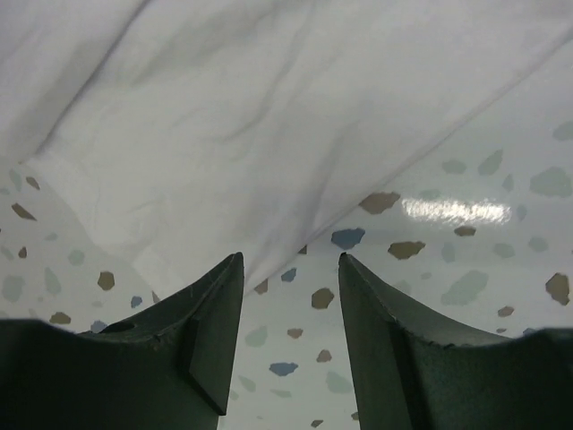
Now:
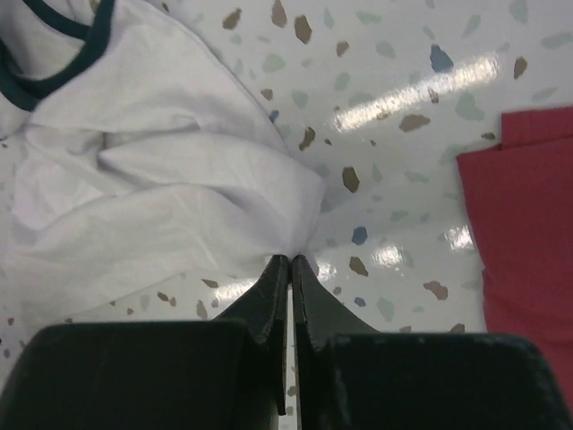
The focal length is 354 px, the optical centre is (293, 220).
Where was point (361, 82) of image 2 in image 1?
out of view
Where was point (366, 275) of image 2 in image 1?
[564, 304]
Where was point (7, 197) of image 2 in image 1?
out of view
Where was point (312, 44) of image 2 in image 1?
out of view
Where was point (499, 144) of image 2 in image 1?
out of view
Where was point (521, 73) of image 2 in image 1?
out of view
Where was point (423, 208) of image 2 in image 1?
out of view
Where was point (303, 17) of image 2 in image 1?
out of view
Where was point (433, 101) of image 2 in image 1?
out of view
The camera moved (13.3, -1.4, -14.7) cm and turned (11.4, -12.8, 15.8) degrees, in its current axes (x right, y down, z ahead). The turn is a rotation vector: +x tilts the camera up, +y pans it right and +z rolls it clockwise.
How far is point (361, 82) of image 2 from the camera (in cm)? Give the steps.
Match in image 1: out of view, so can't triangulate
Depth by eye ~ 26.0 cm
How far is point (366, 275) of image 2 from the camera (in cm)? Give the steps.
Match in image 1: (564, 304)
Lens distortion: small
With the camera's turn undone = (564, 304) rotated by (-11.4, 12.8, -15.8) degrees = (770, 297)
Shift in x = 770 - 366 = 404 px
Pixels from centre = 770 - 293 = 477 px
Depth = (focal length * move right - pixels from centre * move ahead) / shift = (354 * 13.3 - 477 * (-14.7)) / 404 = (4708.2 - (-7011.9)) / 404 = 11720.1 / 404 = 29.0 cm
